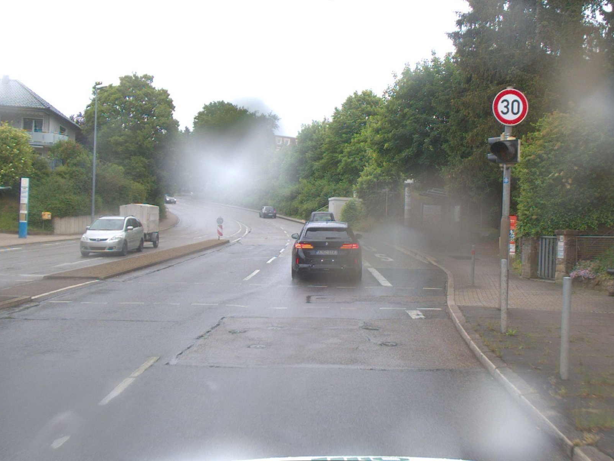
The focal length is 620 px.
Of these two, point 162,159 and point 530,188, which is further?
point 162,159

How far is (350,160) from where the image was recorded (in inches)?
2920

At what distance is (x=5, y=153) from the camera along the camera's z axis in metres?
41.9

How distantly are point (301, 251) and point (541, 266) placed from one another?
646 cm

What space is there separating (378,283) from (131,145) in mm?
47099

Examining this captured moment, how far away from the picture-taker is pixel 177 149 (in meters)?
62.1

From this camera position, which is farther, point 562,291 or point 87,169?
point 87,169

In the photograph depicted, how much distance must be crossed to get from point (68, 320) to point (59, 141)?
46.1 meters

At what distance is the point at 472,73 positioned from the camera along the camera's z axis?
34.2 ft

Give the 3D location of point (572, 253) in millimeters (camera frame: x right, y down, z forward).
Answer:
(6398, 525, 14737)

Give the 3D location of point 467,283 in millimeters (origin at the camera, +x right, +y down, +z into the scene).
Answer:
(4127, 1297, 15800)

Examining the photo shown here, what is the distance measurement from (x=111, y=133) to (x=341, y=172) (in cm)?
2851

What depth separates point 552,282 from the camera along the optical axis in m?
15.4

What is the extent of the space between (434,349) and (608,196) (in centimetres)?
1109

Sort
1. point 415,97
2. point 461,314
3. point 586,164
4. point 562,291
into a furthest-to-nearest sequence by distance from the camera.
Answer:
point 415,97, point 586,164, point 562,291, point 461,314

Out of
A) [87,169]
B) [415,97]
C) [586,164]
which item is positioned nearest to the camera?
[586,164]

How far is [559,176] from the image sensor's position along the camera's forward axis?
53.4 ft

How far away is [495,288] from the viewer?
1453 cm

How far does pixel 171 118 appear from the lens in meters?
59.8

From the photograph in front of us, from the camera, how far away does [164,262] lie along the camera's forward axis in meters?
21.7

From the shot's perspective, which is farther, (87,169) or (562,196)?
(87,169)

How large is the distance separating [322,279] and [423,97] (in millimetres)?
25827

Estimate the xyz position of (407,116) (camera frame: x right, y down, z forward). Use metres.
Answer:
(6.22, -6.71, 38.04)
